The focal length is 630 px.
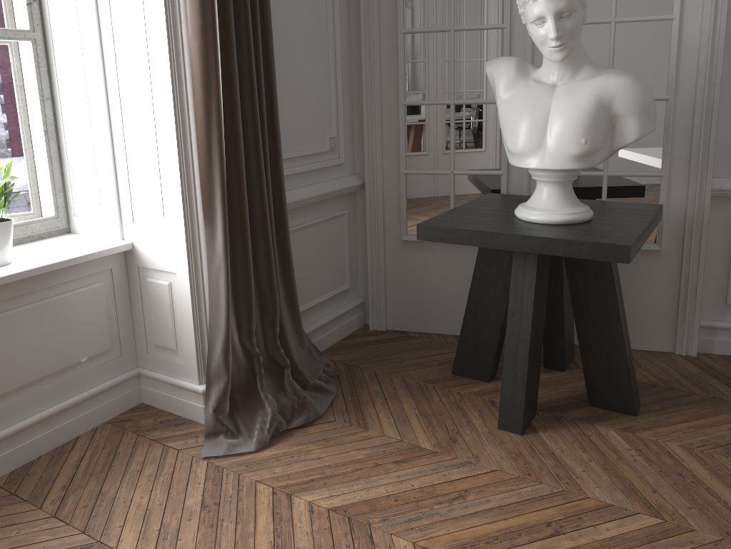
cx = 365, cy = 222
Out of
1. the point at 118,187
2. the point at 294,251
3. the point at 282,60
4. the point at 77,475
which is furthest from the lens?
the point at 294,251

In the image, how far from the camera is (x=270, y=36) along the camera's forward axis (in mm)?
2401

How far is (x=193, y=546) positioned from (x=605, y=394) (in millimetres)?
1585

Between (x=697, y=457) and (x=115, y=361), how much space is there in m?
2.17

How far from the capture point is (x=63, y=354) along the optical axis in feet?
7.59

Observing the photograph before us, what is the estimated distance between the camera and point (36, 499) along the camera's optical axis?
202 centimetres

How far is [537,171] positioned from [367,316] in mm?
1423

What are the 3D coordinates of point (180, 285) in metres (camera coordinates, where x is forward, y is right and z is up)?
(2.37, -0.70, -0.23)

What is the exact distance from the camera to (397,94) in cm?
305

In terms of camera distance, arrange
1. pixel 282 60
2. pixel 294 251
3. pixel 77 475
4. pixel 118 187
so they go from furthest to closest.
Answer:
pixel 294 251
pixel 282 60
pixel 118 187
pixel 77 475

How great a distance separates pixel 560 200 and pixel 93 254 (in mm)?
1730

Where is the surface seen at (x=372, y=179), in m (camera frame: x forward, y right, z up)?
(3.16, 0.04, 0.22)

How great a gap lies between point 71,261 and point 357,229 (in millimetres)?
1467

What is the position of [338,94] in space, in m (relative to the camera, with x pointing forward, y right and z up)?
(3.05, -0.13, 0.62)

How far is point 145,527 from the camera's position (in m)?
1.87

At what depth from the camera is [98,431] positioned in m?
2.41

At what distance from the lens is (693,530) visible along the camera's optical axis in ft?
5.89

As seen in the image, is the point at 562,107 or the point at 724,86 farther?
the point at 724,86

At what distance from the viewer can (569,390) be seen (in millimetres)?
2622

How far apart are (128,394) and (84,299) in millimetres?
460

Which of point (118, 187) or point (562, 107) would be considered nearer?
point (562, 107)

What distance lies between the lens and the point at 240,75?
231cm

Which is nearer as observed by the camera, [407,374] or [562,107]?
[562,107]
